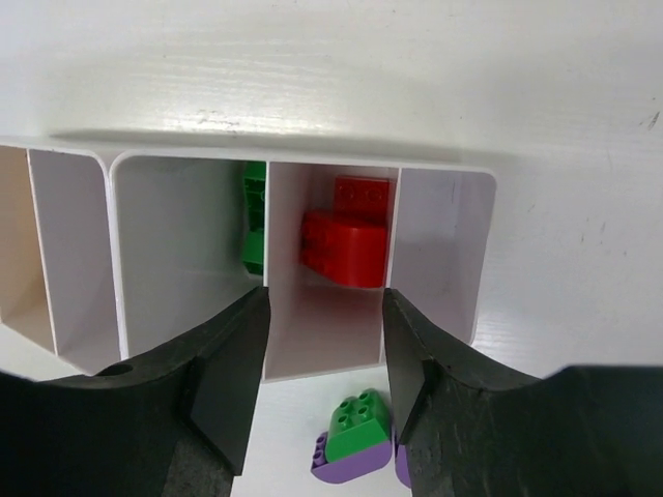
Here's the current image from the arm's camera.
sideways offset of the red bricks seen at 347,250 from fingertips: right 0.9 centimetres
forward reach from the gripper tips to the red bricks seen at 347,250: 5.2 centimetres
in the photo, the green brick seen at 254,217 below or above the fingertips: above
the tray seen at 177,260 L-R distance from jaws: left 6.7 centimetres
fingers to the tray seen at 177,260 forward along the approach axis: 3.0 centimetres
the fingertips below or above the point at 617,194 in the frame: below
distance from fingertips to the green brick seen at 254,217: 12.4 centimetres
